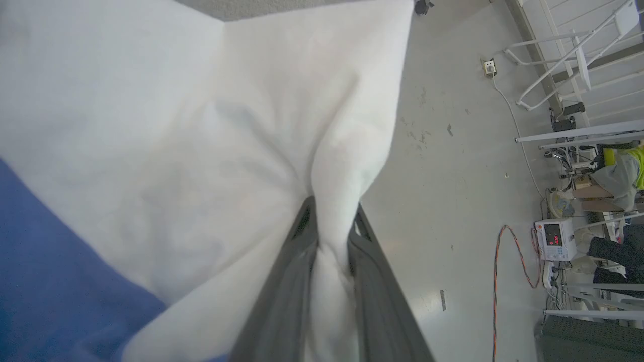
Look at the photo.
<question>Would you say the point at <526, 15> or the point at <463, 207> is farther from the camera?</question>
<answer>the point at <526, 15></answer>
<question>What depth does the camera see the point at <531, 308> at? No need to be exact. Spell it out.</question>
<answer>one hundred thirty centimetres</answer>
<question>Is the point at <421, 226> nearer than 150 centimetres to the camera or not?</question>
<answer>yes</answer>
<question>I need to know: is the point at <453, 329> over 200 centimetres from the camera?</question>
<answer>no</answer>
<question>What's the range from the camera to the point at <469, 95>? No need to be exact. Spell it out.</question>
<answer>one hundred twenty-three centimetres</answer>
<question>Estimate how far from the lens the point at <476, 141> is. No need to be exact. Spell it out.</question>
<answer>one hundred nineteen centimetres</answer>
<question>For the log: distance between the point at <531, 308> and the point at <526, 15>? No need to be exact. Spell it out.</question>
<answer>two hundred forty-three centimetres</answer>
